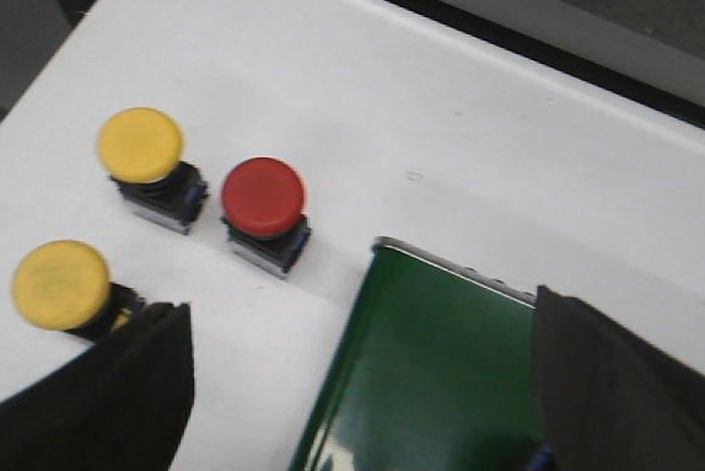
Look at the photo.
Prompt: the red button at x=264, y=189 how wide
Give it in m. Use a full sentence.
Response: The real width of the red button at x=264, y=189 is roughly 0.036 meters.

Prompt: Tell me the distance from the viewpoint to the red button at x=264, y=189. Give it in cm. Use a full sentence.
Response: Seen from the camera, the red button at x=264, y=189 lies at a depth of 27.1 centimeters.

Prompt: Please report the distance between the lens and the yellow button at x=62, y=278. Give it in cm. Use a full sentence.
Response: The camera sees the yellow button at x=62, y=278 at a depth of 24.8 centimeters.

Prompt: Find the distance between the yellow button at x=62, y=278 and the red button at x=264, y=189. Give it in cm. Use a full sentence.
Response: The direct distance between the yellow button at x=62, y=278 and the red button at x=264, y=189 works out to 9.0 centimeters.

